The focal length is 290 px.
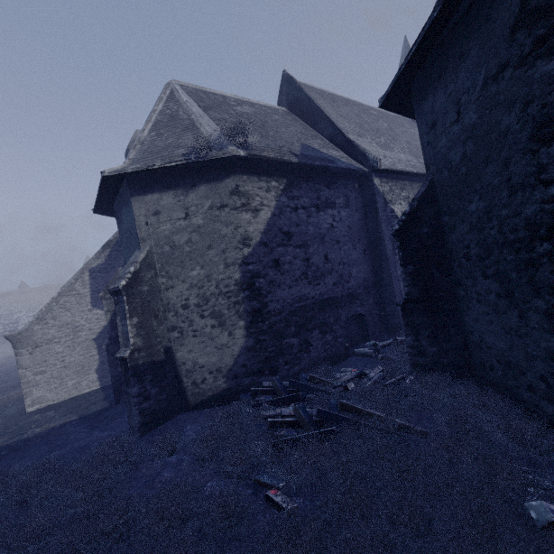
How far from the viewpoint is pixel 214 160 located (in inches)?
337

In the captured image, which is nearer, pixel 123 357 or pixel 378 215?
pixel 123 357

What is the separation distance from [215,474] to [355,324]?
315 inches

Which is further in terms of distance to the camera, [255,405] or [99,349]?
[99,349]

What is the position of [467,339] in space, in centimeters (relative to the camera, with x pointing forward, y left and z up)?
(654, -434, -142)

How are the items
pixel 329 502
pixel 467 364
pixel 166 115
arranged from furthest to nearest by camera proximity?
1. pixel 166 115
2. pixel 467 364
3. pixel 329 502

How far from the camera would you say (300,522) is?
3462 millimetres

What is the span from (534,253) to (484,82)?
284cm

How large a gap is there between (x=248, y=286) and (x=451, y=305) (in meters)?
5.27

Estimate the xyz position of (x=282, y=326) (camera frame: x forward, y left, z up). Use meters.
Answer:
(8.92, -0.18, -1.52)

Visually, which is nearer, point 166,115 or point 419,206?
point 419,206

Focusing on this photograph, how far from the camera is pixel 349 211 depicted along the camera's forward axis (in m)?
11.6

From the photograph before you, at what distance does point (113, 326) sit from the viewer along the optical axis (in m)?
10.7

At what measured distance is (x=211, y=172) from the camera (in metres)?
8.57

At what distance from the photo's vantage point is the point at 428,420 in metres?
5.39

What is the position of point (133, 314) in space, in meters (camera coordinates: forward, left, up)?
(8.04, 3.98, -1.04)

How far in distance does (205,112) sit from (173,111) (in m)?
1.15

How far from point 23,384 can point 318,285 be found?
1269cm

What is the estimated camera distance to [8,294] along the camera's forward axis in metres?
43.2

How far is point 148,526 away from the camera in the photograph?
4.12 m

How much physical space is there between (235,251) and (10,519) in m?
7.16

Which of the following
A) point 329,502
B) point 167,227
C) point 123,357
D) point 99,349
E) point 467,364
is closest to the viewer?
point 329,502

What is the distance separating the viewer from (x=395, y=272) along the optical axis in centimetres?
1187
